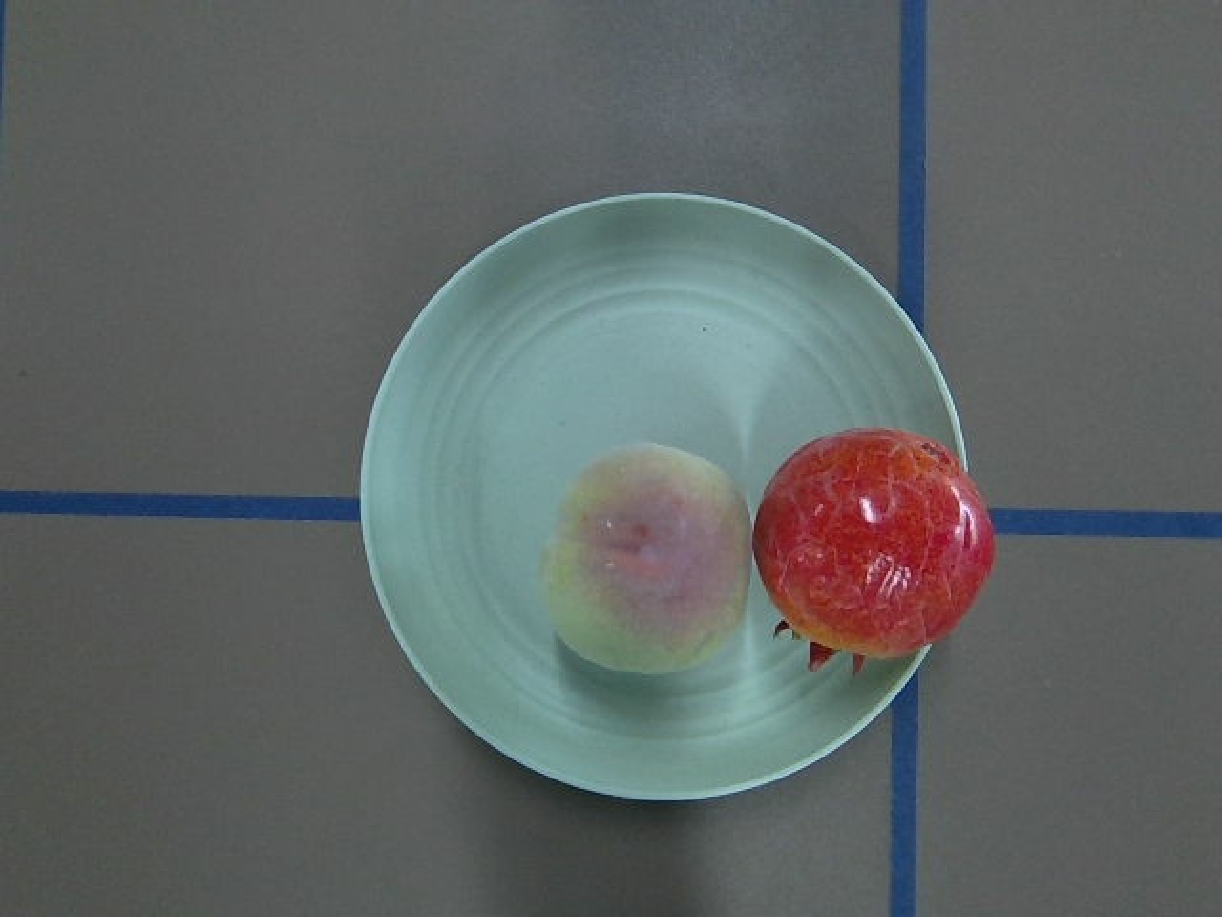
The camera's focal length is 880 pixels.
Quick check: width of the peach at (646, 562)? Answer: 6.9 centimetres
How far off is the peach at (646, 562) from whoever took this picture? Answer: 28.9 centimetres
